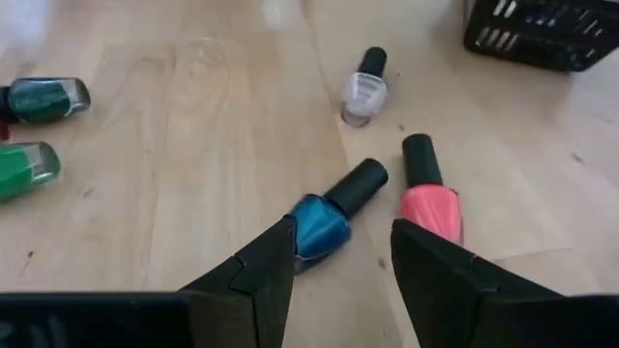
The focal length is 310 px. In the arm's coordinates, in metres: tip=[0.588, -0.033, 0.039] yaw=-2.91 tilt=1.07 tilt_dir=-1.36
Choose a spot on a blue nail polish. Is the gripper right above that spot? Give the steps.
Blue nail polish: at (321, 221)
Spot straight below the gripper: (337, 254)
Gap right in the image: about -0.006 m
Gap up in the image: about 0.009 m
Image right, in the arm's axes = (cos(yaw), sin(yaw)) = (cos(-2.91), sin(-2.91)) = (-0.973, -0.230)
Image up, in the arm's axes = (-sin(yaw), cos(yaw)) = (0.230, -0.973)
Move = gap right * image right + gap up * image up = -0.006 * (-0.973, -0.230) + 0.009 * (0.230, -0.973) = (0.008, -0.007) m
New position = tip + move = (0.588, -0.033) + (0.008, -0.007) = (0.596, -0.040) m
Distance to move = sqrt(0.008^2 + (-0.007)^2) = 0.011 m
Lined up (within 0.02 m)? 0.011 < 0.02, so yes
